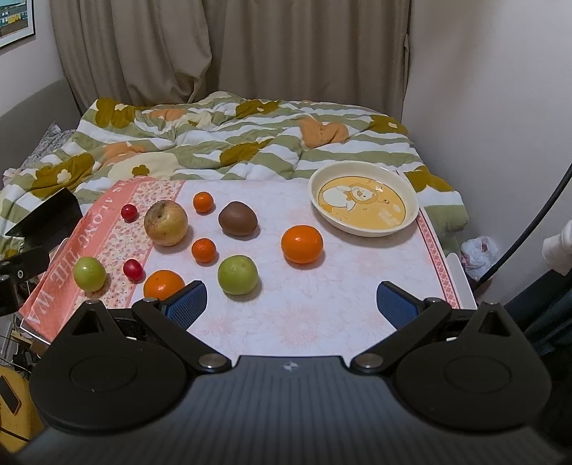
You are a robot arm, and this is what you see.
Input: Looking at this image, is the fuzzy brown kiwi too wide for a gripper whose fingers open to 1 inch? Reply YES or NO.
Output: YES
Input: The bowl at [364, 231] is fixed in place; which horizontal direction should the smooth green fruit at [89, 273] be shifted to reach it?
Output: Right
Input: Left or right: which way does the large orange at [163, 284] travel to reach the bowl at [364, 231] in this shot?
Output: Right
